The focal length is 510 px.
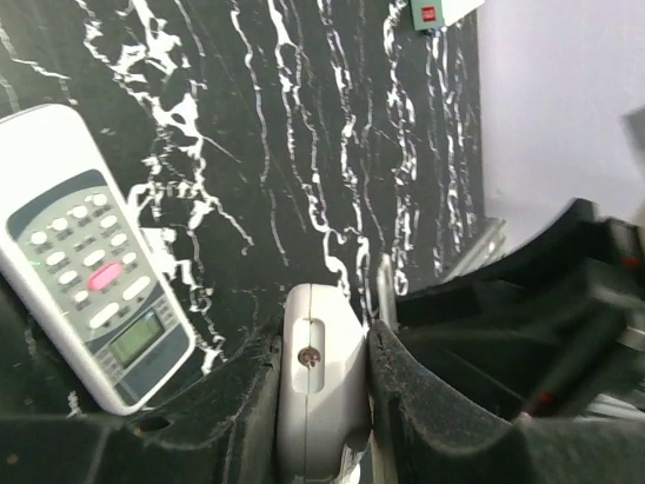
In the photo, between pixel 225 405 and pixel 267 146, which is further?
pixel 267 146

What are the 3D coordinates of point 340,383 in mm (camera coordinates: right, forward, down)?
(4, 108, 30)

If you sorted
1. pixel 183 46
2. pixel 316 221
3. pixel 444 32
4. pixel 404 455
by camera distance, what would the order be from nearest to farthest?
pixel 404 455, pixel 183 46, pixel 316 221, pixel 444 32

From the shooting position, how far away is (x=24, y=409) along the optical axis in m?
0.208

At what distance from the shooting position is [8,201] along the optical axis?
183mm

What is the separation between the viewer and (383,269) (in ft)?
1.515

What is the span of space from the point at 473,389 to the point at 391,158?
265 millimetres

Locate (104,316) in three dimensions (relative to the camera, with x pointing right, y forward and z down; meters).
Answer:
(-0.092, 0.216, 0.031)

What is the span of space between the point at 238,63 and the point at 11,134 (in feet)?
0.470

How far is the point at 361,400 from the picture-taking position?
109 millimetres

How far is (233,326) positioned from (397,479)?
0.248m

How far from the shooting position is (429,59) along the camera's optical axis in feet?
1.695

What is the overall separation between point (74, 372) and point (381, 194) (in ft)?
0.981

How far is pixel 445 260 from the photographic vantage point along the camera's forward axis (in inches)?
23.81

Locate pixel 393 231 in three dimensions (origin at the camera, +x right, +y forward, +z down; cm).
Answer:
(6.8, 48.2, -1.0)

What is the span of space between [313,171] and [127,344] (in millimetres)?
186

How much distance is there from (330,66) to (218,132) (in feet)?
0.412

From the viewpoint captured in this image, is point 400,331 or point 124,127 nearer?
point 124,127

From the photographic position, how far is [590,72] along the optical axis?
641 millimetres

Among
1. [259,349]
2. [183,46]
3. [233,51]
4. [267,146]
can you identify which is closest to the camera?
[259,349]

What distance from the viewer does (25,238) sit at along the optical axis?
188mm

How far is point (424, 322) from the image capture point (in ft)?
0.920

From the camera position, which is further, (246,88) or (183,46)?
(246,88)
